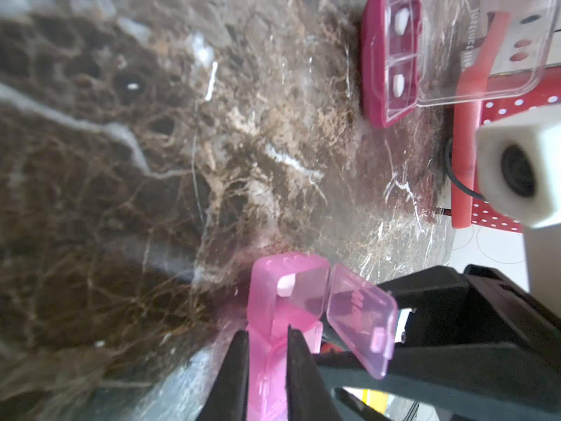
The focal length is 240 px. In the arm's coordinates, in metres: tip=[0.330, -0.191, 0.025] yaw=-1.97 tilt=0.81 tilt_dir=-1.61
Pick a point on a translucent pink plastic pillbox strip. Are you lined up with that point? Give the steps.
Translucent pink plastic pillbox strip: pixel (271, 291)
Going straight down, the gripper lands at: (266, 344)
Error right in the picture ~ 0.002 m
Error up in the picture ~ 0.020 m
Picture right, in the arm's axes = (cos(yaw), sin(yaw)) = (cos(-1.97), sin(-1.97)) = (-0.389, -0.921)
Picture up, in the arm's axes = (-sin(yaw), cos(yaw)) = (0.921, -0.389)
Move = error right * picture right + error up * picture up = 0.002 * (-0.389, -0.921) + 0.020 * (0.921, -0.389) = (0.018, -0.010) m
Target = tip + move = (0.330, -0.191) + (0.018, -0.010) = (0.348, -0.201) m
Length of the move = sqrt(0.018**2 + (-0.010)**2) = 0.021 m
Lined up (within 0.02 m)? 0.021 >= 0.02, so no
